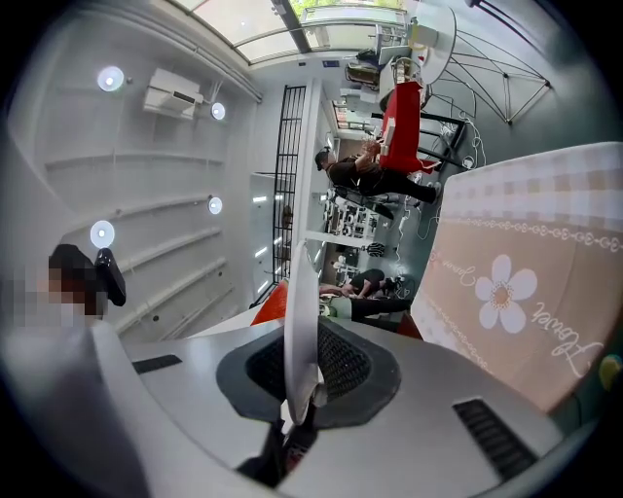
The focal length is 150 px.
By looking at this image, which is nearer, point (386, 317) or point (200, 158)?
point (386, 317)

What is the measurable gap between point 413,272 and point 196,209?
6744mm

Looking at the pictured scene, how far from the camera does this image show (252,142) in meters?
4.761

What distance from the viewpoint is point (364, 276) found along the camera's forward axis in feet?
8.080

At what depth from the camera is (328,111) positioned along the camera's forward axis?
4835mm

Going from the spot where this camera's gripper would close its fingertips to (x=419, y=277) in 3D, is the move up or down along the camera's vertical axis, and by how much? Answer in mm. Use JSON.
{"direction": "down", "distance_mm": 353}

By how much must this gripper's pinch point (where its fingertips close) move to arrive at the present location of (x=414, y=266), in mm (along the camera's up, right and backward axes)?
(-231, 1368, -1660)

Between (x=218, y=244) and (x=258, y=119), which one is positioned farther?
(x=218, y=244)

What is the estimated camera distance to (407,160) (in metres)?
0.972

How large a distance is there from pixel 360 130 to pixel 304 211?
6.240 metres

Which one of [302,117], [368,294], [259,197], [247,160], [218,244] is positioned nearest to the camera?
[368,294]

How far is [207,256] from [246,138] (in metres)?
5.082

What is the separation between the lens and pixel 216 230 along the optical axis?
5.751 m

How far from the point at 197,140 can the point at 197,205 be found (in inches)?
93.60

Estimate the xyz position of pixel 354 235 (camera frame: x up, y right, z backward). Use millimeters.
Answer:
(331, 1471, -5152)

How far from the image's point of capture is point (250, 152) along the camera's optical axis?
16.152 feet

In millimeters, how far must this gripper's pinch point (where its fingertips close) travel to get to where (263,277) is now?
9130

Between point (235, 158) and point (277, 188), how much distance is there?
2284 mm

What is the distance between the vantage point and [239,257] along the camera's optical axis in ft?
21.862

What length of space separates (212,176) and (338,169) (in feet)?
18.775

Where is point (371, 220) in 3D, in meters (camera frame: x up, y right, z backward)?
(0.903, 2.097, -5.123)

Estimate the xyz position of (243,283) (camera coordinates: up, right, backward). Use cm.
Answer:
(-199.4, -361.1, -710.1)

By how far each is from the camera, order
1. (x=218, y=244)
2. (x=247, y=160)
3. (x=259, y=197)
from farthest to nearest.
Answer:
(x=259, y=197) > (x=218, y=244) > (x=247, y=160)

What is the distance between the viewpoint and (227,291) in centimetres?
668.6

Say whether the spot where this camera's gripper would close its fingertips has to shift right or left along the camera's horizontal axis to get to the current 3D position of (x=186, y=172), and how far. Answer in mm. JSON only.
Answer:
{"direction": "left", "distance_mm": 4337}

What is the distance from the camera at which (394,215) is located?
2959 mm

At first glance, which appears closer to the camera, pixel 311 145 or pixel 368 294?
pixel 368 294
